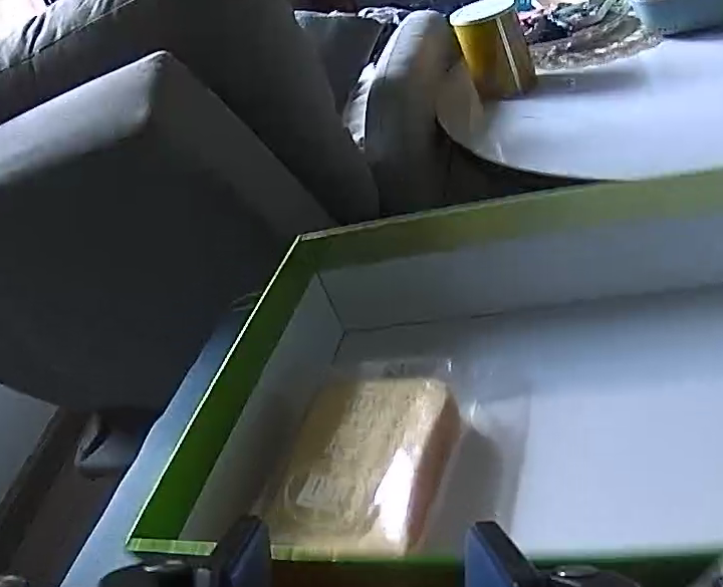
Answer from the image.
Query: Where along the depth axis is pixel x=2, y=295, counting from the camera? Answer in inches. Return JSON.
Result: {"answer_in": 26.3}
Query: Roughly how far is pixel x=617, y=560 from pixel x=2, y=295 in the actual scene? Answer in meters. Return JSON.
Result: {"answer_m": 0.646}
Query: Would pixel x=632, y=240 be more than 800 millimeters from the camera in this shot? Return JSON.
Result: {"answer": false}
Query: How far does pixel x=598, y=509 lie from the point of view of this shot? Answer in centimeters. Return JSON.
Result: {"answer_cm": 27.2}
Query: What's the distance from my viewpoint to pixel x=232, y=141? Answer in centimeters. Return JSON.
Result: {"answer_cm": 55.7}
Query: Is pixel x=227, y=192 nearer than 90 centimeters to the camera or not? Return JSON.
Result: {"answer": true}
